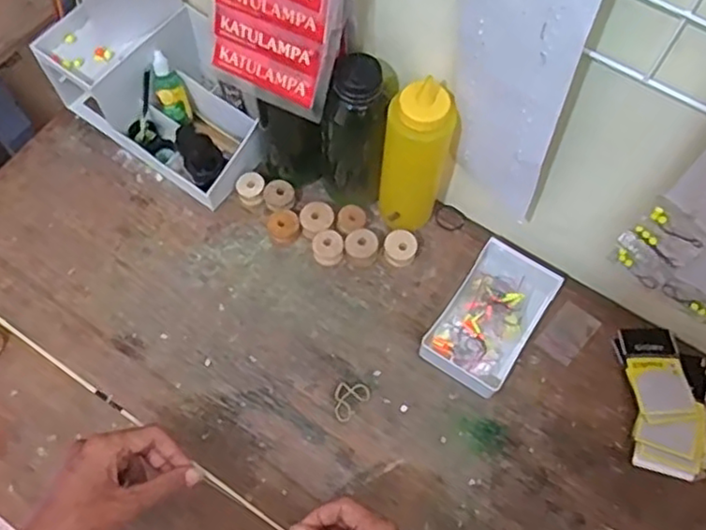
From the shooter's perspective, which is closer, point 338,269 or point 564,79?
point 564,79

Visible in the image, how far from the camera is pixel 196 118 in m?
0.744

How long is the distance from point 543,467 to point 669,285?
19.8 cm

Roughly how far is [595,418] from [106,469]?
43.3cm

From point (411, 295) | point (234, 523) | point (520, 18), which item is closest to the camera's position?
point (520, 18)

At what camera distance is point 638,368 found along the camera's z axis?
638 millimetres

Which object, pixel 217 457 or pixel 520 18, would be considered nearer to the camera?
pixel 520 18

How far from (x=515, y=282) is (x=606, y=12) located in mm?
301

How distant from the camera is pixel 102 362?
65.2cm

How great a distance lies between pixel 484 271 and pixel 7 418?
484mm

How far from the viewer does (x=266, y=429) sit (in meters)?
0.625

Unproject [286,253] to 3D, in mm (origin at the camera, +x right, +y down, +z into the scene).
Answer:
(-69, -12, 699)

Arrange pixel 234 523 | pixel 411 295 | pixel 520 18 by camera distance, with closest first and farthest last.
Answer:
pixel 520 18 → pixel 234 523 → pixel 411 295

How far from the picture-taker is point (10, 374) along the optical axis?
0.642 m

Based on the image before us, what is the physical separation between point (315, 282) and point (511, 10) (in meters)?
0.335

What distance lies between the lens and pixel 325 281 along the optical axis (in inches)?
26.68

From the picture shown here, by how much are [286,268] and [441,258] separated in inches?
6.43

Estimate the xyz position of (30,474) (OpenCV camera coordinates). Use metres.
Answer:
(-0.293, 0.190, 0.604)

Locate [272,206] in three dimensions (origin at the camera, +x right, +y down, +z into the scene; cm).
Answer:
(-8.6, -6.2, 70.4)

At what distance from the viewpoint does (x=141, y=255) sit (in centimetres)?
69.2

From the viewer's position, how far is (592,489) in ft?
1.978

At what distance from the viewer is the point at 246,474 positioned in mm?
607

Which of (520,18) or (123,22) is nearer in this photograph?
(520,18)
